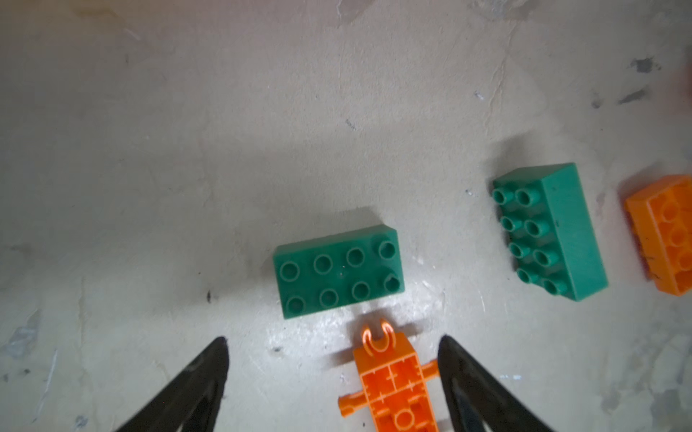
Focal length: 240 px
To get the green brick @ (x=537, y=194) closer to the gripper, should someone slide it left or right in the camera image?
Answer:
left
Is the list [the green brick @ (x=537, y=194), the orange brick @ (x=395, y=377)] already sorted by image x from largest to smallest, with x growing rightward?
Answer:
yes
